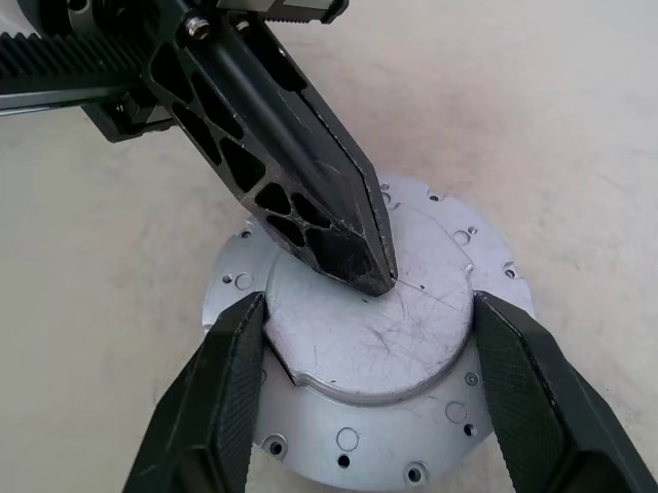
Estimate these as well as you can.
the lid at pixel x=360, y=329 z distance from camera: 9.7 centimeters
depth margin the spot at pixel x=564, y=228 over the spot at pixel x=209, y=368: 8.1 centimeters
camera-nearest of the spot at pixel x=129, y=89 and the spot at pixel x=183, y=288: The spot at pixel x=129, y=89
the spot at pixel x=553, y=221 z-depth: 15.7 centimeters
